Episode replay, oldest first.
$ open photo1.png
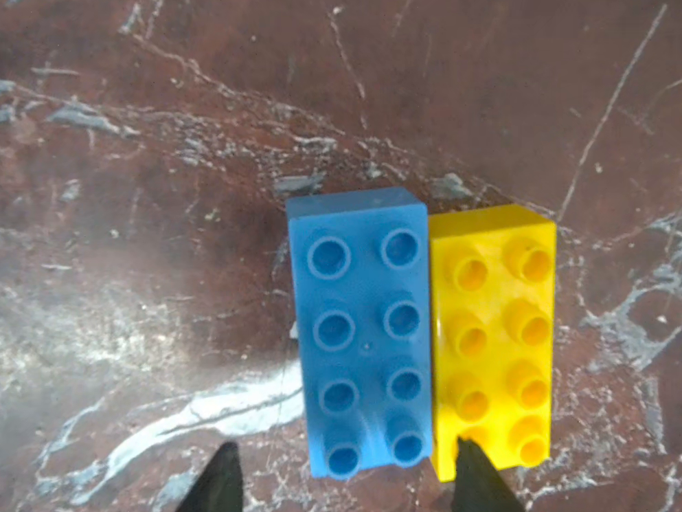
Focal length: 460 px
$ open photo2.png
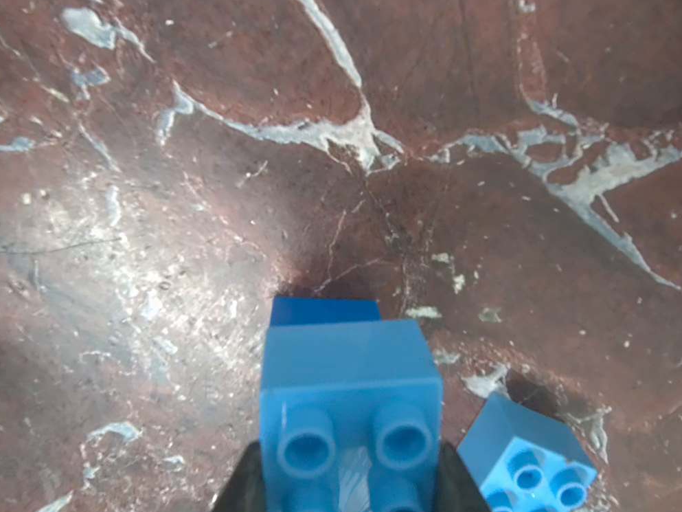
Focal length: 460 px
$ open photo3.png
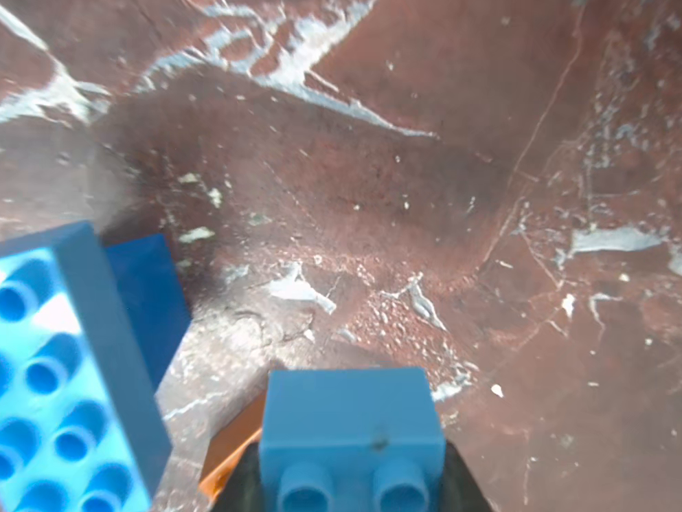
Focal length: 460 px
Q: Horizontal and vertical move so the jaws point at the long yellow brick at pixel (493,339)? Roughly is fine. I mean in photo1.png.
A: 36 mm to the right, 7 mm up
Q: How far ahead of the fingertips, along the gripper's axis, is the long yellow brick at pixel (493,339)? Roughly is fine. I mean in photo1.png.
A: 27 mm
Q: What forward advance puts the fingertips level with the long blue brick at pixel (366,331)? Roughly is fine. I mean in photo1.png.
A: 24 mm
